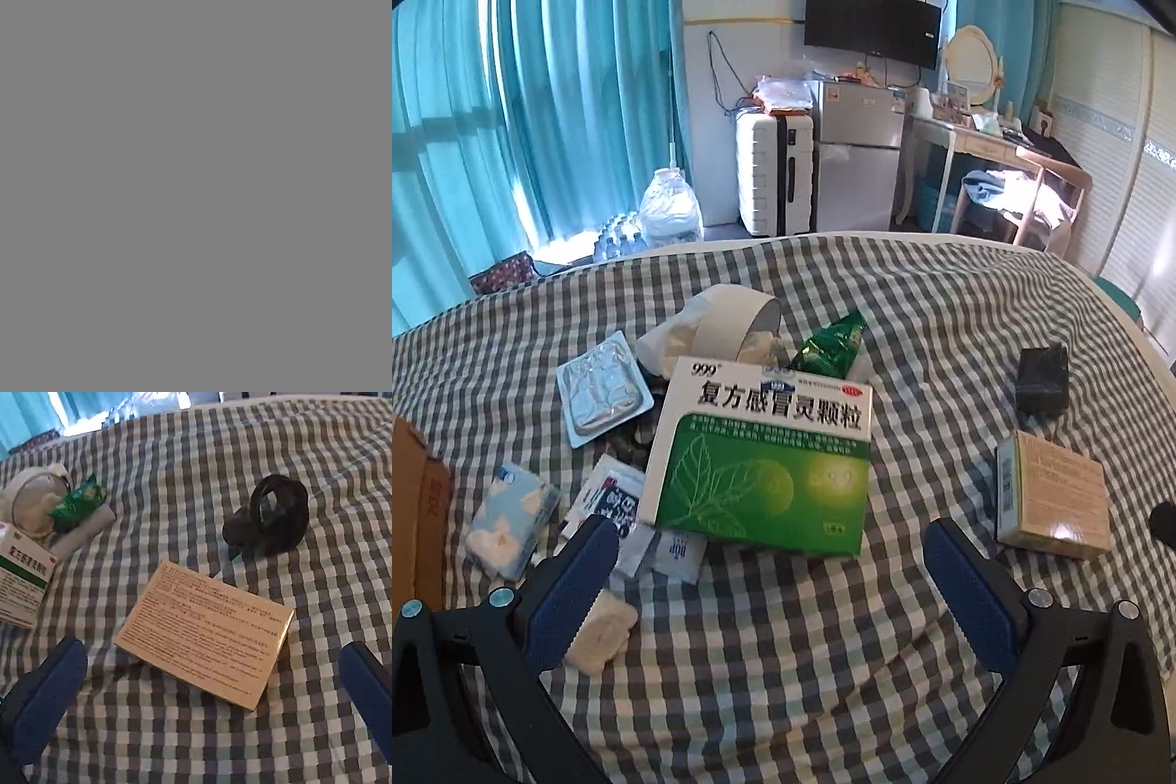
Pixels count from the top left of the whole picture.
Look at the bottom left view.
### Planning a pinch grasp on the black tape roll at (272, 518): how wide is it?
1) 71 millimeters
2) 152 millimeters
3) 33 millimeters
1) 71 millimeters

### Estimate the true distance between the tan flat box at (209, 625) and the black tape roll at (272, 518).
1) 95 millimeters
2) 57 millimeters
1) 95 millimeters

